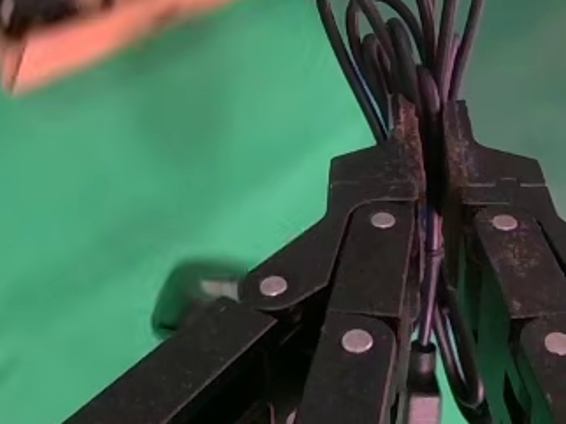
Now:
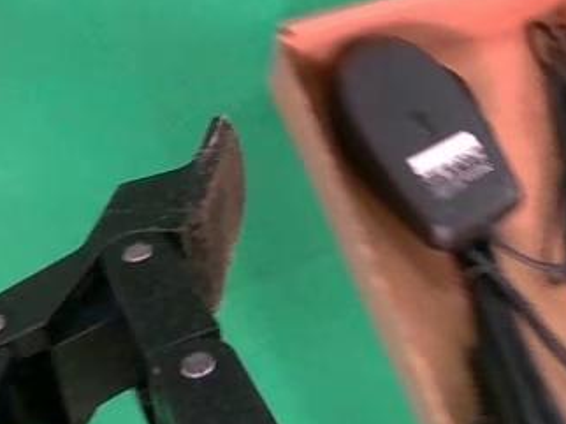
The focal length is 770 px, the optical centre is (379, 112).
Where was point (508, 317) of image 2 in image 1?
out of view
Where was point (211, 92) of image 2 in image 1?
out of view
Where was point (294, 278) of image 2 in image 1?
out of view
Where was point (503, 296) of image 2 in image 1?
out of view
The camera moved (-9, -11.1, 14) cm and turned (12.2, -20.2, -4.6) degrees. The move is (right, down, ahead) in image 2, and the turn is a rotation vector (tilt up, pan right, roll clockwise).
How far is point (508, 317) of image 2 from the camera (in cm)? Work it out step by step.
Match in image 1: out of view, so can't triangulate
Depth by eye ~ 33.2 cm
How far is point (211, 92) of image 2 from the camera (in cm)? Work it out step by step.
Match in image 1: out of view, so can't triangulate
Depth by eye ~ 37.7 cm
